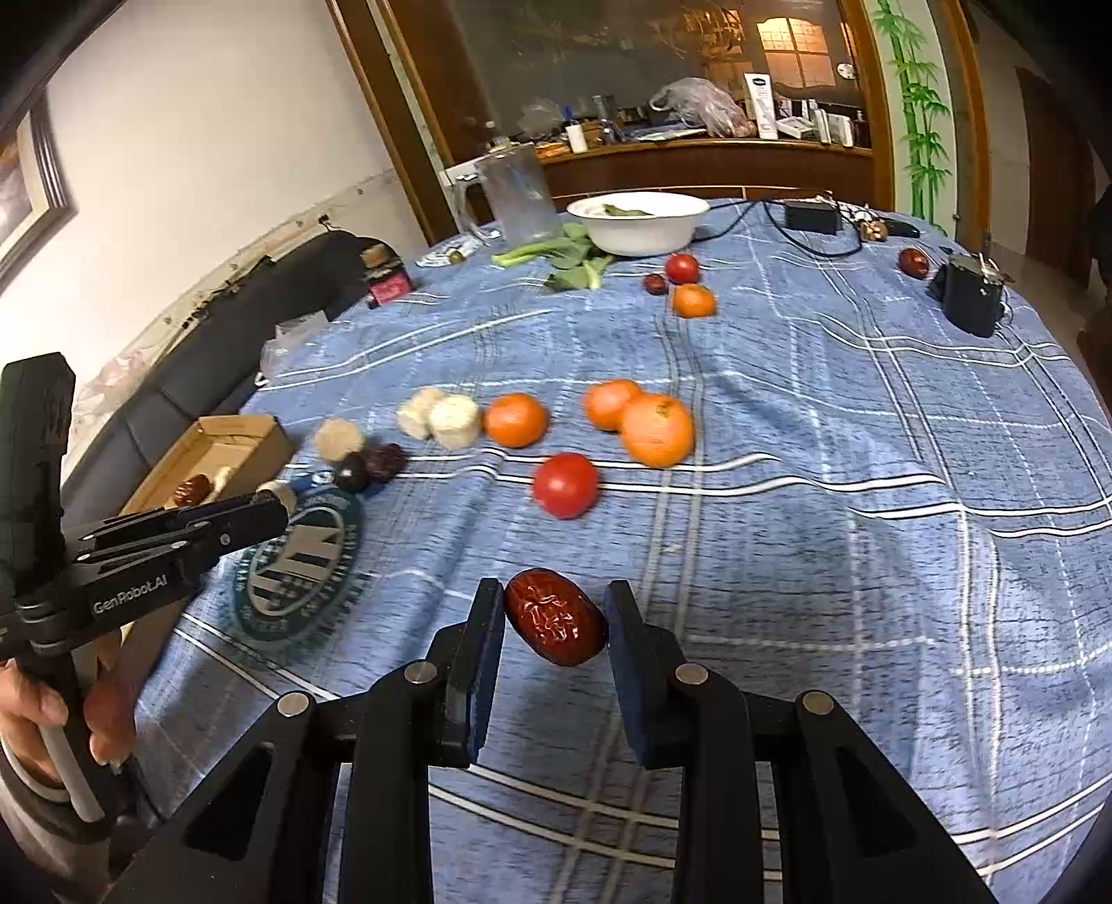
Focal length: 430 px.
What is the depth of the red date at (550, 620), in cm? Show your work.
Actual span ≈ 2.1 cm
Edge pixels: (527, 643), (582, 590)
Apparent span = √((582 - 527)² + (643 - 590)²) = 76 px
Depth = focal length · actual span / apparent span = 430 · 2.1 / 76 = 11.9 cm
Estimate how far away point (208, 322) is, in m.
0.922
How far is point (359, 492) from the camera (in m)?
0.263
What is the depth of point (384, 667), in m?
0.167
